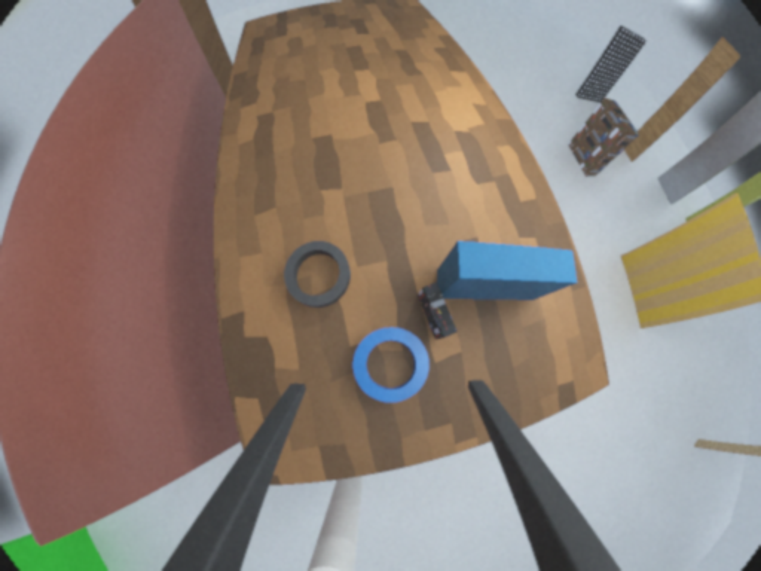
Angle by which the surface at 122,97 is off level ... 90 degrees
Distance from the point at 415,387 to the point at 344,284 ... 192 mm
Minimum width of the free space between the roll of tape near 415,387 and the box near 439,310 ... 25 mm
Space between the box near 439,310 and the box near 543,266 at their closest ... 8 mm
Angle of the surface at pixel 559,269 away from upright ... 90 degrees
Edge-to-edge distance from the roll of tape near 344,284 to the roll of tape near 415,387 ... 76 mm
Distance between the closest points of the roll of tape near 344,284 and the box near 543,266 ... 144 mm
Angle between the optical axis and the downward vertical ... 13 degrees
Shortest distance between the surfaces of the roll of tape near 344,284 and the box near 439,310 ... 112 mm
